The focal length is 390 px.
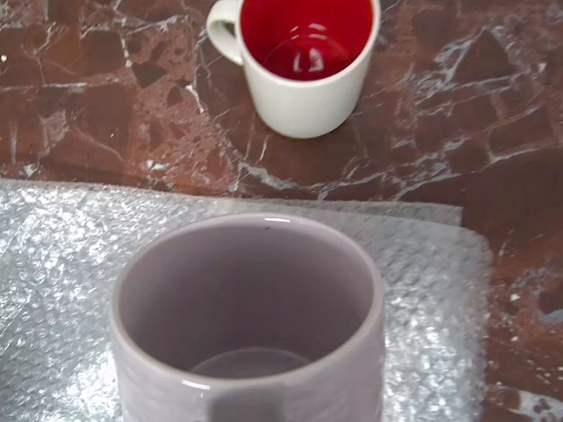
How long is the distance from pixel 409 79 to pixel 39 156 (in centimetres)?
30.9

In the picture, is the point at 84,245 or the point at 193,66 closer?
the point at 84,245

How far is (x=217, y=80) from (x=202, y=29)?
4.7cm

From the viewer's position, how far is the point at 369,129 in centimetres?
30.7

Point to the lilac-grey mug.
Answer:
(330, 409)

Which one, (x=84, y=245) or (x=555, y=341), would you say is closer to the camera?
(x=555, y=341)

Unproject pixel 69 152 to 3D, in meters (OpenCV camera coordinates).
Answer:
(-0.181, -0.047, 0.317)

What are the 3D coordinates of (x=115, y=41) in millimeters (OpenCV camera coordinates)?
(-148, -139, 335)

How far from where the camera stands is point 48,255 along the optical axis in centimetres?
30.0

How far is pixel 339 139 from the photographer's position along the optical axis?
0.306 m

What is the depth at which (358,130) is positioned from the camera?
307 mm

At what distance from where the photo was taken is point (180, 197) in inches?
11.92

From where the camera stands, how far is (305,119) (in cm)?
27.1

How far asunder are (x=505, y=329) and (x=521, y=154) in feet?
0.376

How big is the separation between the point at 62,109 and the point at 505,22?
0.362 metres

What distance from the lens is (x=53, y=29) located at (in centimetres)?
34.2

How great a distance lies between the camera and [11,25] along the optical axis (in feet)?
1.136

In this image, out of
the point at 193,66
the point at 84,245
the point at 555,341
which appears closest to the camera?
the point at 555,341
